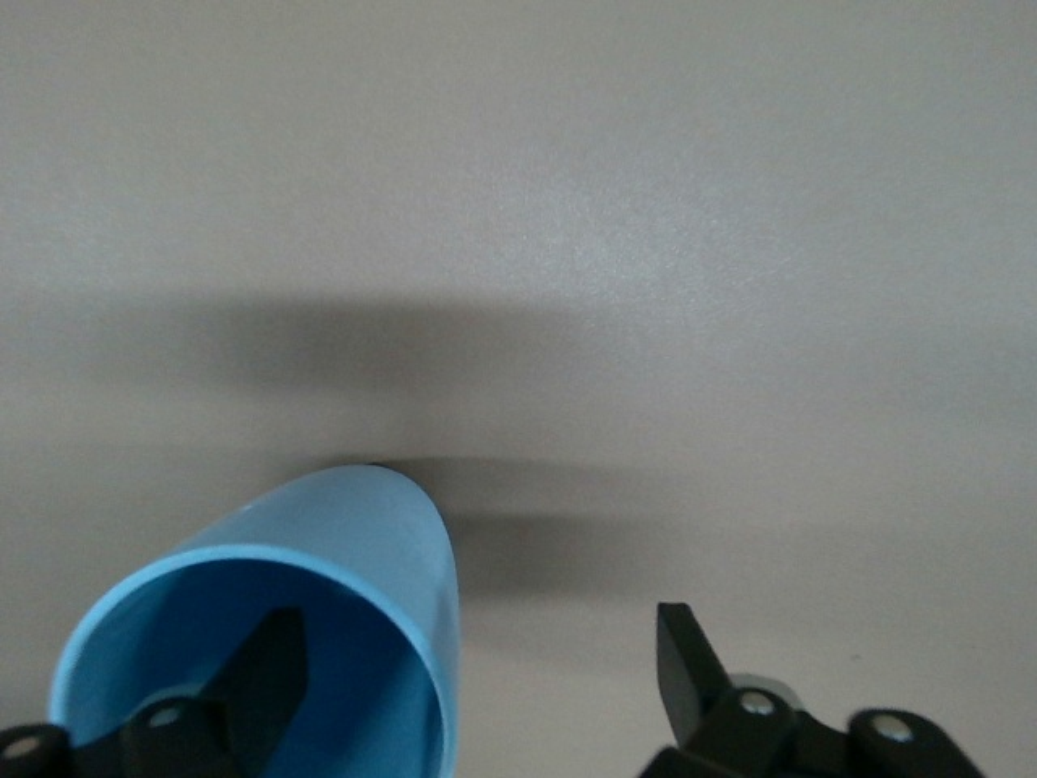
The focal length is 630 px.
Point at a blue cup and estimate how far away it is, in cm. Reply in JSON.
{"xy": [347, 543], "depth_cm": 13.7}
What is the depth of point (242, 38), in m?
0.198
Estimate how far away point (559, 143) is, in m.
0.205
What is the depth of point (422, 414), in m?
0.219
